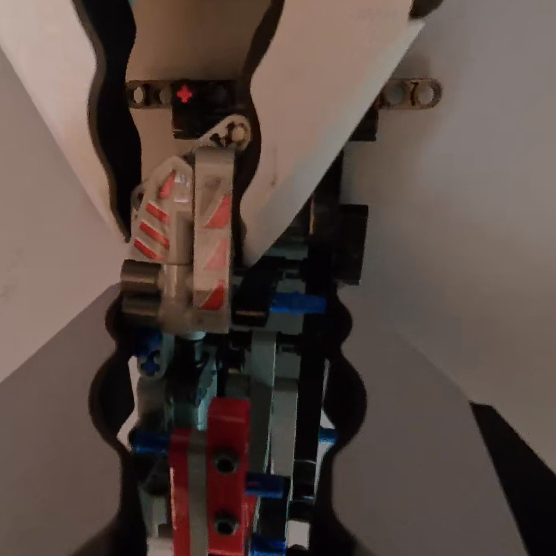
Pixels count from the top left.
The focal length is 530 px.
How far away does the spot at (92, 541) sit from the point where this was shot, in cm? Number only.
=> 6.3
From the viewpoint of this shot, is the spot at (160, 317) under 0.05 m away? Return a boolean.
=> false
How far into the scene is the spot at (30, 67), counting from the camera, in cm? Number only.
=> 9.4
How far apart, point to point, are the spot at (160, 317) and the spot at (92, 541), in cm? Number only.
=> 5.9
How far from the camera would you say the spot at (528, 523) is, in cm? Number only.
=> 7.3
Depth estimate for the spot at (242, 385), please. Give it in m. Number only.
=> 0.144
